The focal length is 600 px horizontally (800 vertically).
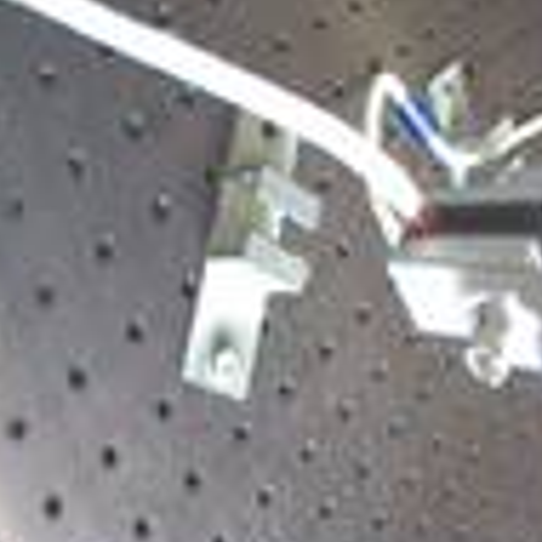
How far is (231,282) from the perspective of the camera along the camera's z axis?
231 mm

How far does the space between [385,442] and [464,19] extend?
187mm

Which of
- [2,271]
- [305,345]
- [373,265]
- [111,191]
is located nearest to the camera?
[2,271]

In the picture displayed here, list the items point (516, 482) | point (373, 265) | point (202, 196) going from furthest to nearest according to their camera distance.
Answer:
point (516, 482) > point (373, 265) > point (202, 196)

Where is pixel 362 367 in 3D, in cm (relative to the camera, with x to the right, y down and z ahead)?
(4.2, 3.4, 27.4)

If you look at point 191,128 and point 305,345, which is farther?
point 305,345

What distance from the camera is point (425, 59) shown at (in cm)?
30.3

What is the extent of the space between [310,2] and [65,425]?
17.0 centimetres

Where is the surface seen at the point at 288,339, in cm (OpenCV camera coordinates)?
(0.7, 2.1, 25.0)

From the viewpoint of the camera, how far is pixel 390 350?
0.285m

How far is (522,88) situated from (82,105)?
0.934ft

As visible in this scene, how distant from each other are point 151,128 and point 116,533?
112 mm

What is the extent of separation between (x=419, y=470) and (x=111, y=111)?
202 millimetres

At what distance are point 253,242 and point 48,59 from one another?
3.40 inches

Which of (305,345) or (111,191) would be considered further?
(305,345)

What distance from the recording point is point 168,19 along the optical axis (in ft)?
0.726

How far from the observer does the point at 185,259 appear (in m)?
0.223

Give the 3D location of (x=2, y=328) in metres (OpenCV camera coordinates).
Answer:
(-0.088, 0.014, 0.184)

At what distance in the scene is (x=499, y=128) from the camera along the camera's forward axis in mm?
296

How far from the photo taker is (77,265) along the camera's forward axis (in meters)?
0.199

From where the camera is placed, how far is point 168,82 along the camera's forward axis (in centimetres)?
21.9

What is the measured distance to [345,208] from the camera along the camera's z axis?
0.269 m

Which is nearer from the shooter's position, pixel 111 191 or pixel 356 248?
pixel 111 191
